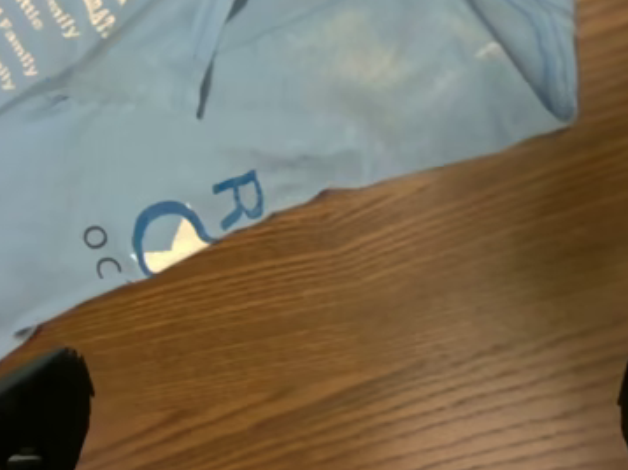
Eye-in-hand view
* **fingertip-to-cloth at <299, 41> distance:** 22.5 cm
